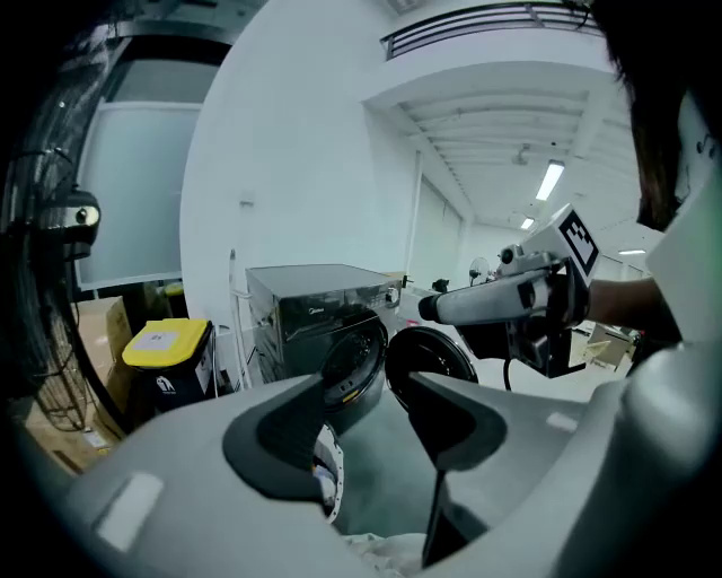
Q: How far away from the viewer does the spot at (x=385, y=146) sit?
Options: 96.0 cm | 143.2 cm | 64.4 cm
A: 143.2 cm
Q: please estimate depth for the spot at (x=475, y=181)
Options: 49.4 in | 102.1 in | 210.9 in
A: 102.1 in
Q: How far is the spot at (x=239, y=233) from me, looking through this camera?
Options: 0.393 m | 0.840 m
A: 0.840 m
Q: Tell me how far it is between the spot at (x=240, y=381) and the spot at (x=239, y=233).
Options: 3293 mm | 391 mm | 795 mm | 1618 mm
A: 795 mm
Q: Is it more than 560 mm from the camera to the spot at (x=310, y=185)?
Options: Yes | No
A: Yes
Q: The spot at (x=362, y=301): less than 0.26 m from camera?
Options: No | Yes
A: No
